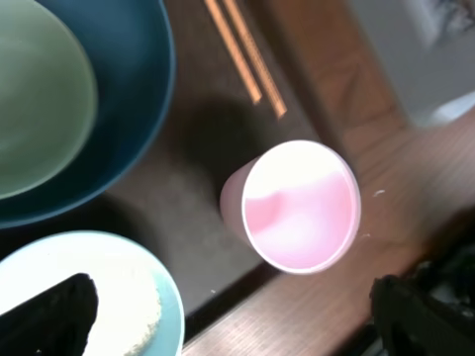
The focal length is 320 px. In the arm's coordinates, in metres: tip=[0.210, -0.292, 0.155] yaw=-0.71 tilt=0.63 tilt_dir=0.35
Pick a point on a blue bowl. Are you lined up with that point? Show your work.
Blue bowl: pixel (120, 28)
Going straight down, the gripper lands at: (162, 239)
Gap right in the picture ~ -0.036 m
Gap up in the picture ~ 0.146 m
Picture right, in the arm's axes = (cos(yaw), sin(yaw)) = (cos(-0.71), sin(-0.71)) = (0.758, -0.652)
Picture up, in the arm's axes = (-sin(yaw), cos(yaw)) = (0.652, 0.758)
Move = gap right * picture right + gap up * picture up = -0.036 * (0.758, -0.652) + 0.146 * (0.652, 0.758) = (0.068, 0.134) m
Goal = tip + move = (0.210, -0.292) + (0.068, 0.134) = (0.278, -0.158) m
Distance to move = sqrt(0.068**2 + 0.134**2) = 0.150 m
Lined up (within 0.02 m)? 0.150 >= 0.02, so no
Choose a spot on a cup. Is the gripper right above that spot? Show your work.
Cup: pixel (289, 196)
Going straight down, the gripper lands at: (162, 239)
Gap right in the picture ~ 0.096 m
Gap up in the picture ~ 0.034 m
Picture right, in the arm's axes = (cos(yaw), sin(yaw)) = (cos(-0.71), sin(-0.71)) = (0.758, -0.652)
Picture up, in the arm's axes = (-sin(yaw), cos(yaw)) = (0.652, 0.758)
Move = gap right * picture right + gap up * picture up = 0.096 * (0.758, -0.652) + 0.034 * (0.652, 0.758) = (0.095, -0.037) m
Goal = tip + move = (0.210, -0.292) + (0.095, -0.037) = (0.305, -0.329) m
Distance to move = sqrt(0.095**2 + (-0.037)**2) = 0.102 m
Lined up (within 0.02 m)? 0.102 >= 0.02, so no
